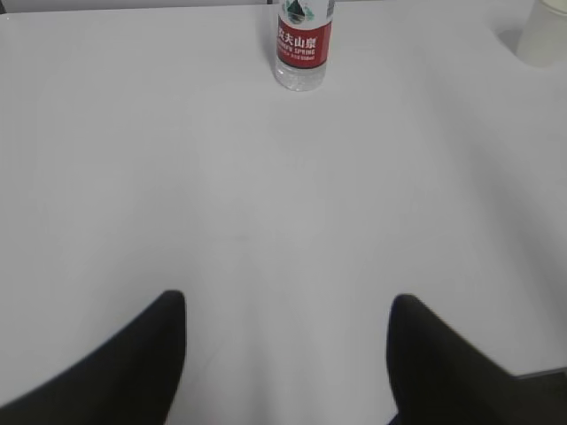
Comparing how far the spot at (182, 57) and the red label at (303, 49) are from the camera, the nearer is the red label at (303, 49).
The estimated depth of the spot at (163, 236) from the camera is 0.393 m.
In camera coordinates, the spot at (100, 327) has a depth of 0.339 m.
From the red label at (303, 49) to the spot at (396, 152) it is 0.154 m.
Between the spot at (80, 96) and the spot at (6, 234), the more distant from the lens is the spot at (80, 96).
The vector from the spot at (100, 327) to the spot at (80, 96) has a length of 0.298 m.
Relative to the camera, the spot at (396, 152) sits at a depth of 0.470 m.
